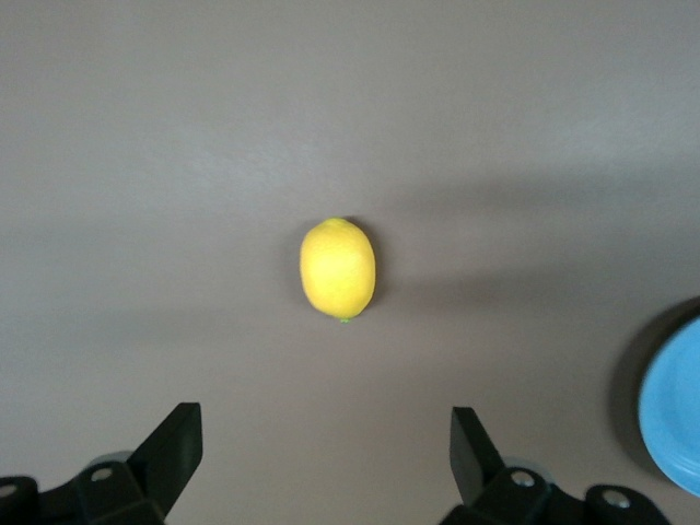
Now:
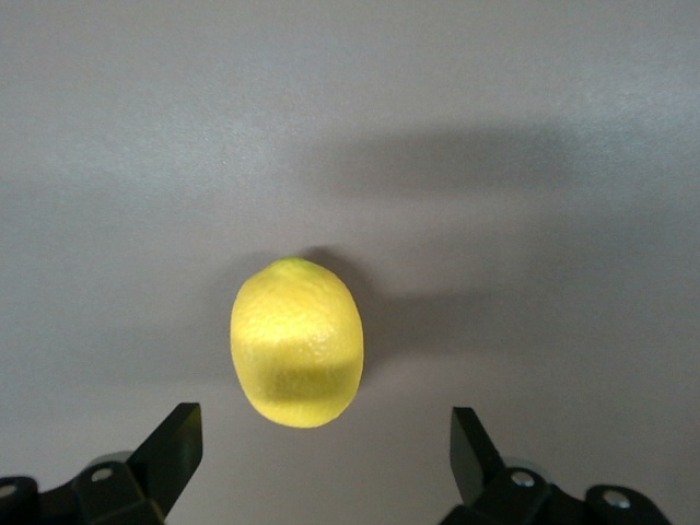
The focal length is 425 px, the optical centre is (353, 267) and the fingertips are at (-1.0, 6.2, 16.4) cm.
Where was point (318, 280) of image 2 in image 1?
[350, 228]
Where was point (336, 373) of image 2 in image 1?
[359, 280]
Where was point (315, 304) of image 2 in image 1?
[348, 239]
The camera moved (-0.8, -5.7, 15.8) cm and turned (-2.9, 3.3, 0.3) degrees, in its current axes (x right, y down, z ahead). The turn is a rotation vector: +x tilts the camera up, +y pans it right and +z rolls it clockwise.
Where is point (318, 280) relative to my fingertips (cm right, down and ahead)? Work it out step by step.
Same point in image 1: (350, 228)
Lens distortion: small
With the camera's turn undone = (350, 228) rotated by (2.9, -3.3, -0.3) degrees = (325, 206)
Parallax in y = 206 − 280 = -74 px
Pixels from centre = 206 − 267 = -61 px
Depth = (focal length × move down − pixels from centre × move ahead) ÷ parallax = (425 × (-5.7) − (-61) × 15.8) ÷ (-74) = (-2422.5 − (-963.8)) ÷ (-74) = -1458.7 ÷ (-74) = 19.7 cm
Right of the camera = (x − centre x) × depth ÷ focal length = (318 − 353) × 19.7 ÷ 425 = -1.6 cm
Down from the camera = (y − centre y) × depth ÷ focal length = (280 − 267) × 19.7 ÷ 425 = 0.6 cm
From the fingertips = (right, down, depth) − fingertips = (-1.6, 0.6, 19.7) − (-1.0, 6.2, 16.4) = (-0.6, -5.6, 3.3) cm
Would closing now pinch that exact spot? no
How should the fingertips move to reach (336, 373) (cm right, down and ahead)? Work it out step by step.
Same point in image 1: (359, 280)
Lens distortion: small
With the camera's turn undone = (359, 280) rotated by (2.9, -3.3, -0.3) degrees = (335, 259)
Parallax in y = 259 − 373 = -114 px
Pixels from centre = 259 − 267 = -8 px
Depth = (focal length × move down − pixels from centre × move ahead) ÷ parallax = (425 × (-5.7) − (-8) × 15.8) ÷ (-114) = (-2422.5 − (-126.4)) ÷ (-114) = -2296.1 ÷ (-114) = 20.1 cm
Right of the camera = (x − centre x) × depth ÷ focal length = (336 − 353) × 20.1 ÷ 425 = -0.8 cm
Down from the camera = (y − centre y) × depth ÷ focal length = (373 − 267) × 20.1 ÷ 425 = 5.0 cm
From the fingertips = (right, down, depth) − fingertips = (-0.8, 5.0, 20.1) − (-1.0, 6.2, 16.4) = (0.2, -1.2, 3.7) cm
Would closing now pinch that exact spot? no
